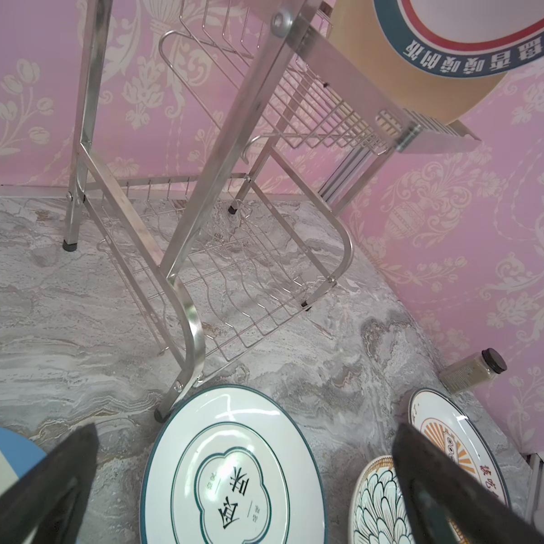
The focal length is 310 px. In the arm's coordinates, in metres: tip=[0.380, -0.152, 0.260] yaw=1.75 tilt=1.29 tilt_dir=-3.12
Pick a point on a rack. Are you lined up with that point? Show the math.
Rack: at (222, 273)
Going straight down, the gripper lands at: (97, 539)
Gap right in the picture ≈ 0.097 m
Gap up in the picture ≈ 0.318 m
Picture right, in the arm's axes = (cos(yaw), sin(yaw)) = (cos(1.75), sin(1.75)) = (-0.178, 0.984)
Picture up, in the arm's axes = (-sin(yaw), cos(yaw)) = (-0.984, -0.178)
Move = gap right × picture right + gap up × picture up = 0.097 × (-0.178, 0.984) + 0.318 × (-0.984, -0.178) = (-0.330, 0.039) m
New position = tip + move = (0.380, -0.152) + (-0.330, 0.039) = (0.050, -0.113) m
Length of the move = √((-0.330)² + 0.039²) = 0.332 m
Lined up (within 0.02 m)? 0.332 ≥ 0.02, so no
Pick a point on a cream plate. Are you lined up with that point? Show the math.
Cream plate: at (231, 482)
Going straight down, the gripper lands at: (97, 539)
Gap right in the picture ≈ 0.120 m
Gap up in the picture ≈ 0.046 m
Picture right, in the arm's axes = (cos(yaw), sin(yaw)) = (cos(1.75), sin(1.75)) = (-0.178, 0.984)
Picture up, in the arm's axes = (-sin(yaw), cos(yaw)) = (-0.984, -0.178)
Move = gap right × picture right + gap up × picture up = 0.120 × (-0.178, 0.984) + 0.046 × (-0.984, -0.178) = (-0.067, 0.110) m
New position = tip + move = (0.380, -0.152) + (-0.067, 0.110) = (0.313, -0.042) m
Length of the move = √((-0.067)² + 0.110²) = 0.129 m
Lined up (within 0.02 m)? 0.129 ≥ 0.02, so no
